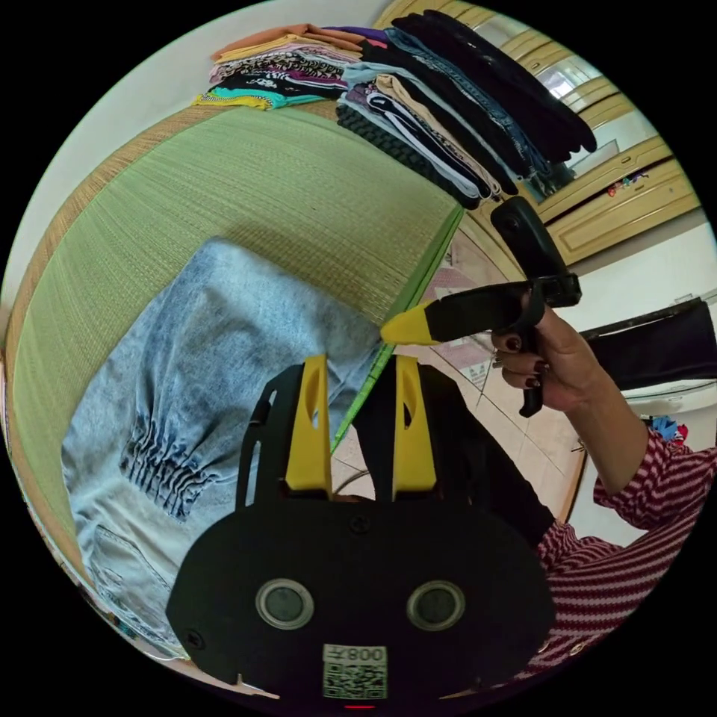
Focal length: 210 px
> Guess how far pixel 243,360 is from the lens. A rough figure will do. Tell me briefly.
Pixel 243,360 has a depth from the camera of 19 centimeters.
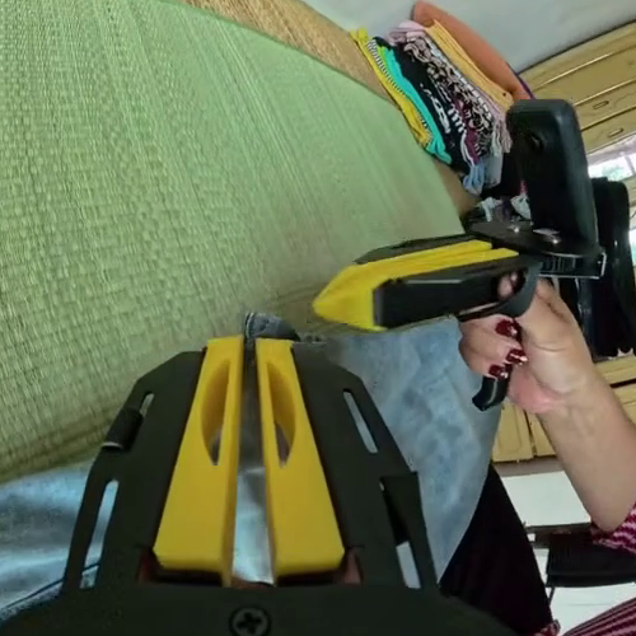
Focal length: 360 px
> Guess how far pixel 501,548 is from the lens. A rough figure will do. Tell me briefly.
Pixel 501,548 has a depth from the camera of 44 centimeters.
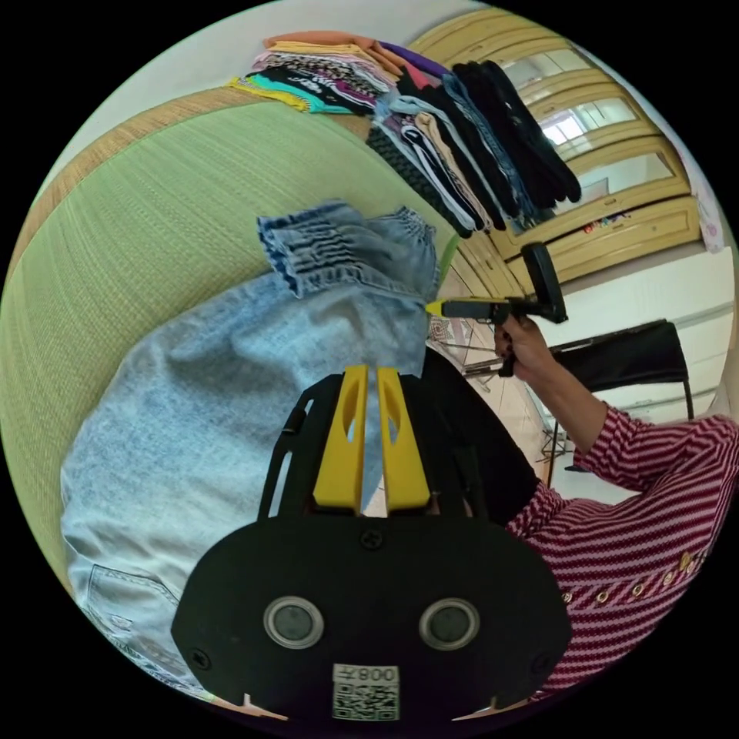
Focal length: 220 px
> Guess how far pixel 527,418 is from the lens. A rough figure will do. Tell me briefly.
Pixel 527,418 has a depth from the camera of 210 centimeters.
